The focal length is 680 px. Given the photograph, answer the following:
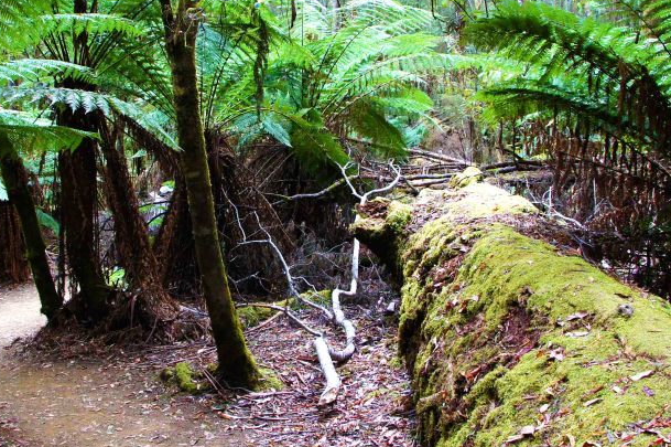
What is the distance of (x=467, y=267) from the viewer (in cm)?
362

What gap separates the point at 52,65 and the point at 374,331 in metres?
3.01

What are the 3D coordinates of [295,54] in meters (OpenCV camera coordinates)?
(-0.37, -1.56, 6.22)

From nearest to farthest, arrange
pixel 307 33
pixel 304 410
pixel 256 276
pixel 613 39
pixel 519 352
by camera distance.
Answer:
pixel 519 352 < pixel 613 39 < pixel 304 410 < pixel 256 276 < pixel 307 33

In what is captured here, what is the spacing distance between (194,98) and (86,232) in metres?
1.85

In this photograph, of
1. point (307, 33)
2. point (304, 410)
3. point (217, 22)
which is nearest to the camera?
point (304, 410)

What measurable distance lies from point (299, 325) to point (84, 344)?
5.37 ft

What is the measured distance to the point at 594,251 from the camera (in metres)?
3.61

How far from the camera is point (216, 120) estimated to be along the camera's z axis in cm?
610

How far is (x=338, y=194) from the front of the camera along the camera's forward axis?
749 cm

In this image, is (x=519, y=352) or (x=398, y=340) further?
(x=398, y=340)

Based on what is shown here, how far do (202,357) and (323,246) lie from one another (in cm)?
270

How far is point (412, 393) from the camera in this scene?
148 inches

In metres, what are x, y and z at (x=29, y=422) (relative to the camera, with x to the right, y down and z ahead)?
(-1.75, 1.12, 3.90)

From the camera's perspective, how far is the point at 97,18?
12.9ft

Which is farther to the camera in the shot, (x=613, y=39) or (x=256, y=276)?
(x=256, y=276)

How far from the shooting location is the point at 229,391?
4.25 metres

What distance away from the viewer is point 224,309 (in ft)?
13.6

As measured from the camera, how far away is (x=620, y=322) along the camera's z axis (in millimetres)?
2325

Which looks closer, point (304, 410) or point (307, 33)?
point (304, 410)

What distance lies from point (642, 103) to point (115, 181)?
3.52m

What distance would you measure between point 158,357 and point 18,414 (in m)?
1.10

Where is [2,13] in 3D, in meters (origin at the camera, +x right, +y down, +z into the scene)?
(-1.65, -1.04, 3.25)
